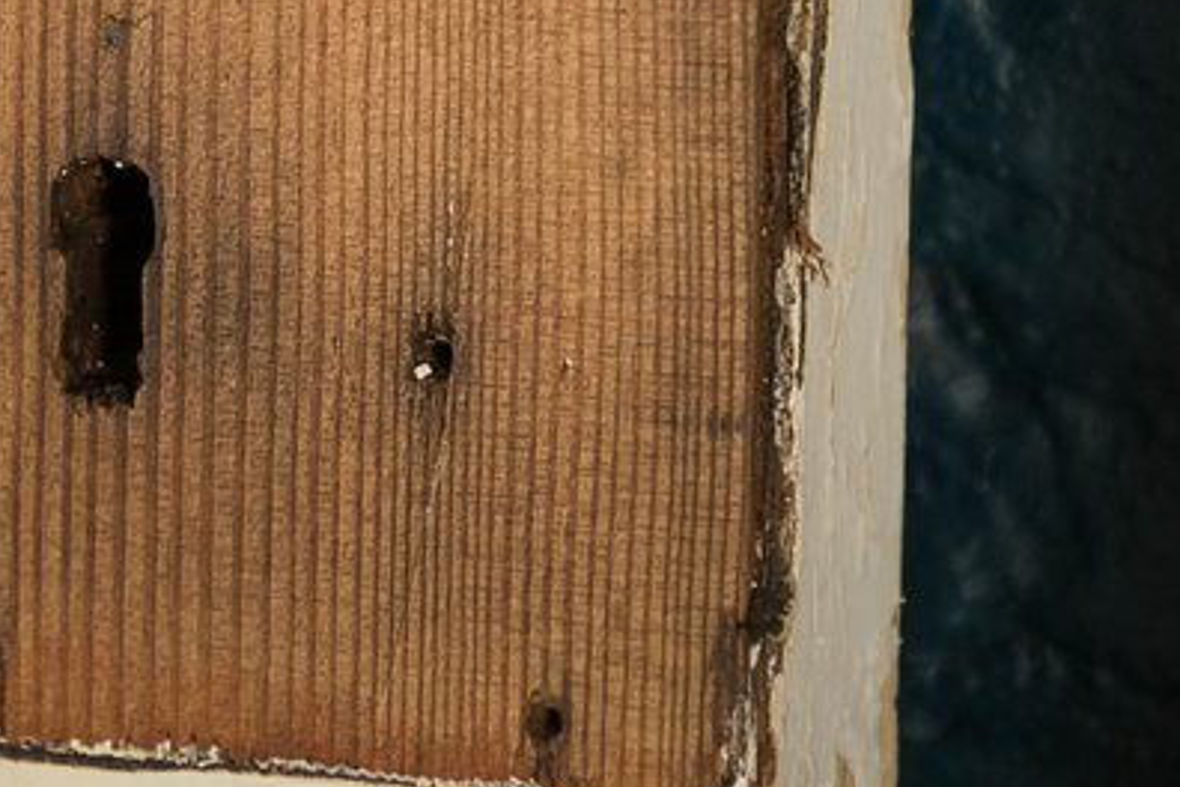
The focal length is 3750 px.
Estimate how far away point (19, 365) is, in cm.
29.5
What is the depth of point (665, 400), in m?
0.285
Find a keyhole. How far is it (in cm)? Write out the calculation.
Pixel: (102, 275)
Opposite edges: (102, 403), (105, 156)
Span in the image = √((105 - 102)² + (403 - 156)²) = 247 px
Physical span ≈ 1.9 cm
Distance = focal length × physical span / span in the image = 3750 × 1.9 / 247 = 28.8 cm
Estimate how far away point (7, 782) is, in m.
0.305
